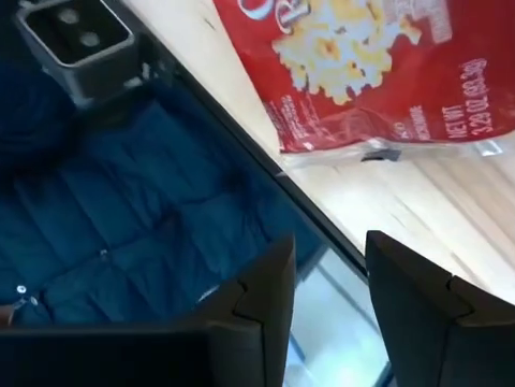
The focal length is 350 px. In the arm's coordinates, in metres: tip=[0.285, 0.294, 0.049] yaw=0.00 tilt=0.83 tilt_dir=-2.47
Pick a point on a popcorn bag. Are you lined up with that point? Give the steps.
Popcorn bag: pixel (397, 75)
Where the gripper would land if lowered straight down: (417, 167)
Gap right in the picture ≈ -0.007 m
Gap up in the picture ≈ 0.045 m
Picture right, in the arm's axes = (cos(yaw), sin(yaw)) = (cos(0.00), sin(0.00)) = (1.000, 0.000)
Picture up, in the arm's axes = (-sin(yaw), cos(yaw)) = (0.000, 1.000)
Move = gap right · picture right + gap up · picture up = -0.007 · (1.000, 0.000) + 0.045 · (0.000, 1.000) = (-0.007, 0.045) m
New position = tip + move = (0.285, 0.294) + (-0.007, 0.045) = (0.278, 0.339) m
Length of the move = √((-0.007)² + 0.045²) = 0.046 m
Lined up (within 0.02 m)? 0.046 ≥ 0.02, so no
